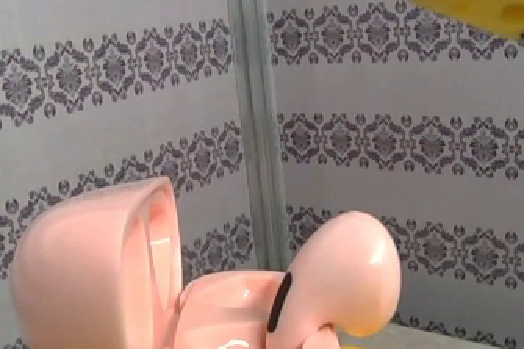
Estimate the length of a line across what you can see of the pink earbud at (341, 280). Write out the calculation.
True size: about 1.7 cm
Edge pixels: (271, 311), (397, 256)
Size in pixels = sqrt((397 - 271)^2 + (311 - 256)^2) = 137 px
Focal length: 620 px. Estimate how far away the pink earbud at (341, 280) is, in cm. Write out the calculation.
Distance from the camera = focal length * true size / size in pixels = 620 * 1.7 / 137 = 7.7 cm
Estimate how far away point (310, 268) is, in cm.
7.5
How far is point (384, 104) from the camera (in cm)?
74.2
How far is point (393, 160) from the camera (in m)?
0.755
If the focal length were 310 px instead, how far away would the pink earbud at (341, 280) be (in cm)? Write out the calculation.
Distance from the camera = focal length * true size / size in pixels = 310 * 1.7 / 137 = 3.8 cm
